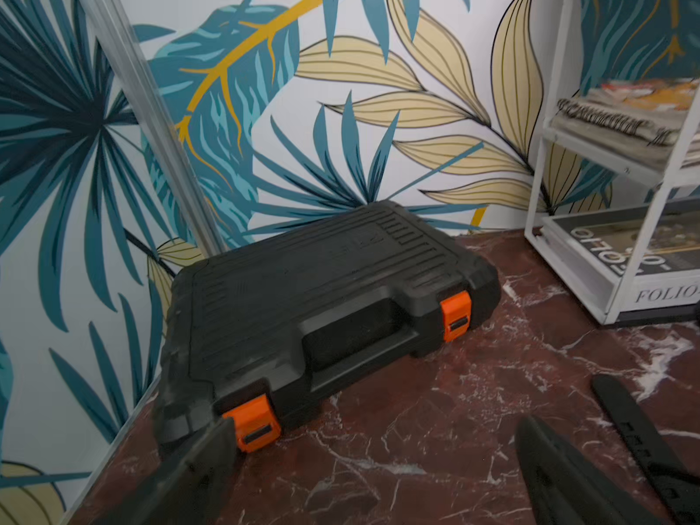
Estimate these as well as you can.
**Is pixel (312, 449) at less than 190 mm from the camera?**
No.

**Pixel (674, 459) is how far from pixel (692, 499) (millimetres)? Tell me briefly.**
Roughly 27 mm.

**In this image, which is closer: pixel (320, 368) or pixel (330, 134)? Tell me briefly.**
pixel (320, 368)

**Pixel (88, 224) or pixel (692, 499): which one is nearer the camera? Tell me briefly.**
pixel (692, 499)

